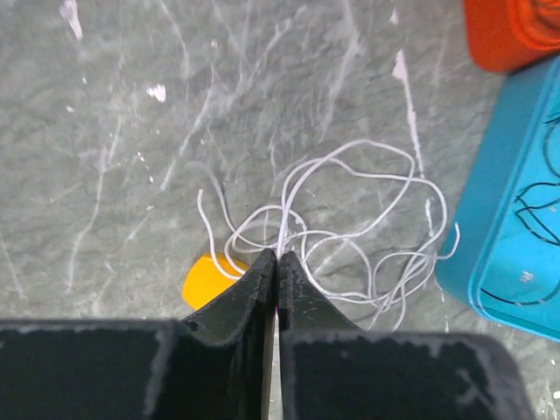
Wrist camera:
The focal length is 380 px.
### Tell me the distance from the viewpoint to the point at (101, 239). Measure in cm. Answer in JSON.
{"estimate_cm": 28.3}

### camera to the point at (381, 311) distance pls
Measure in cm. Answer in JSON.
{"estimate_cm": 29.2}

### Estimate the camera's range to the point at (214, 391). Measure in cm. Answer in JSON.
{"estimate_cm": 4.8}

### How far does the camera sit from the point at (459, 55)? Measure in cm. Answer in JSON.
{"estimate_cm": 27.7}

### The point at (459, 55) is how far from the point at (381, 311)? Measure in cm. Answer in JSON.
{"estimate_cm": 20.4}

